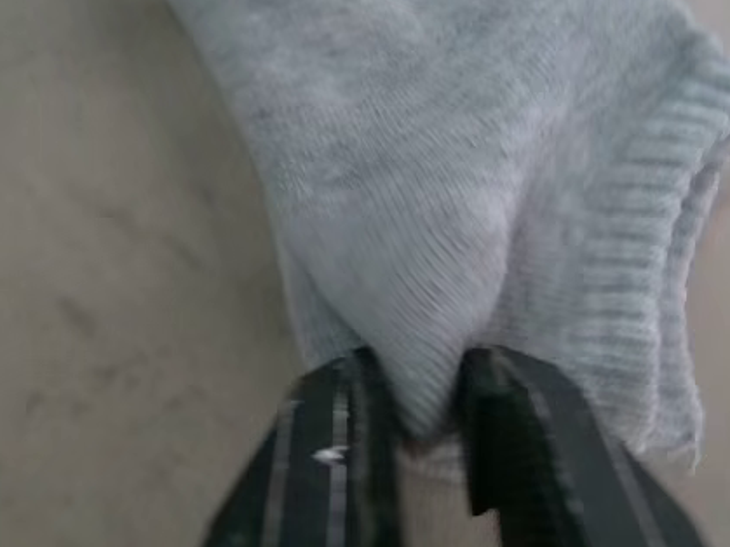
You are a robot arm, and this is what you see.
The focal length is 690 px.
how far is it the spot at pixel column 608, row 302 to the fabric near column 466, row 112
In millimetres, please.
38 mm.

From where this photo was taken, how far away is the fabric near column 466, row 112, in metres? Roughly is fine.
0.11 m.

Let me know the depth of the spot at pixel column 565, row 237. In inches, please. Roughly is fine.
4 in.

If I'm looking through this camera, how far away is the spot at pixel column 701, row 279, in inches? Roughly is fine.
5 in.

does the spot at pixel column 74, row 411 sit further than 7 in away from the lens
No.

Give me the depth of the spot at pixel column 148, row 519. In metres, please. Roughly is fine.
0.09 m.

